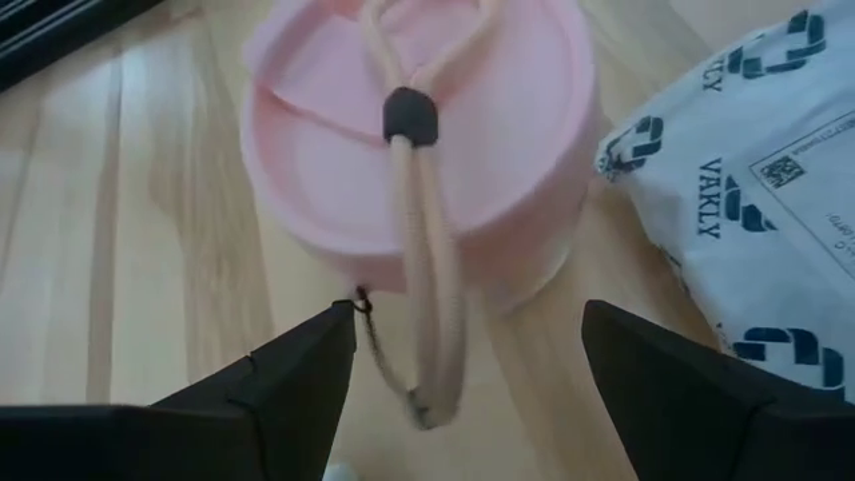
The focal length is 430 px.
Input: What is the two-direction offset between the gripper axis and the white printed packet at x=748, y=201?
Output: In gripper coordinates, pointing the fingers straight at the white printed packet at x=748, y=201 calls for a shift of 3.1in to the right and 1.0in up.
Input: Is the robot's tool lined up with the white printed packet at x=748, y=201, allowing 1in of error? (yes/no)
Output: No
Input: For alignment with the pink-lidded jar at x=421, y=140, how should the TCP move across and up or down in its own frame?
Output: The alignment correction needed for the pink-lidded jar at x=421, y=140 in the end effector's frame is 0.5in to the left and 1.7in up.
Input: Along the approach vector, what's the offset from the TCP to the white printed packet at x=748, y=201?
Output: The axial distance from the jaws to the white printed packet at x=748, y=201 is 0.8in.
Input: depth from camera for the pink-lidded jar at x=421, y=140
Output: The pink-lidded jar at x=421, y=140 is at a depth of 3.7in.
